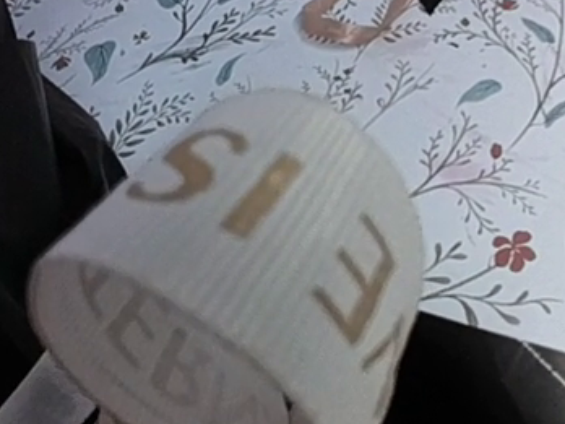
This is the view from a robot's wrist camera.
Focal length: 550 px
(1) So which is further, the surface at [473, 369] or the surface at [125, 83]?
Solution: The surface at [125, 83].
(2) So which is further, the surface at [81, 82] or the surface at [18, 345]?
Solution: The surface at [81, 82].
(3) So which is further, the surface at [60, 212] or the surface at [440, 250]?
Solution: The surface at [440, 250].
